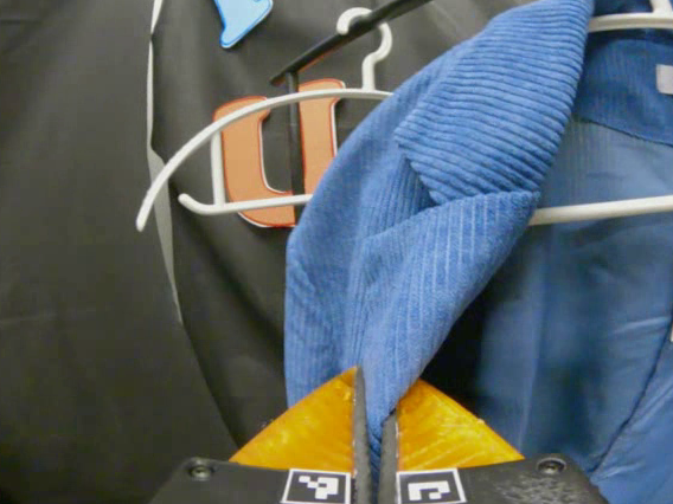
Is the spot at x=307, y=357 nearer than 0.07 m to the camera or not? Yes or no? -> no
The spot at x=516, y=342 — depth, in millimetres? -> Around 140 mm.
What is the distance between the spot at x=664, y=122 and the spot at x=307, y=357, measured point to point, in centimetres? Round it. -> About 19 cm apart.
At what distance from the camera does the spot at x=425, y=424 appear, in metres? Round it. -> 0.10 m or so.
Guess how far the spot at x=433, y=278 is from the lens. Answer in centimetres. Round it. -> The camera is 11 cm from the spot at x=433, y=278.
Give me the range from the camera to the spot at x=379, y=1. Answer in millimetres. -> Estimated at 531 mm.
